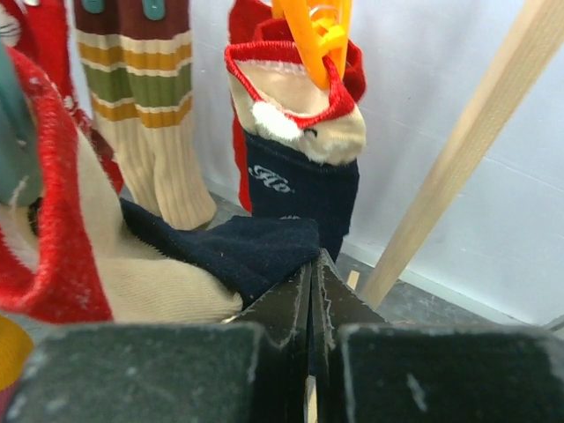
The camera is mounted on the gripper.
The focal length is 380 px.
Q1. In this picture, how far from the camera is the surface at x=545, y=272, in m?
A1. Somewhere near 0.456 meters.

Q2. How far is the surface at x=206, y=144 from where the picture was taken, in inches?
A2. Depth: 22.7 inches.

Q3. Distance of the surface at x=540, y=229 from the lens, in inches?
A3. Depth: 16.3 inches.

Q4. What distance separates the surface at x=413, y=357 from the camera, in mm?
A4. Its depth is about 31 millimeters.

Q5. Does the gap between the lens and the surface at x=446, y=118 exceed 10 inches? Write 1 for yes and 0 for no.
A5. 1

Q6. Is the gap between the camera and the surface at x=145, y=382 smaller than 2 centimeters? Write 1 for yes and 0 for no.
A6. 0

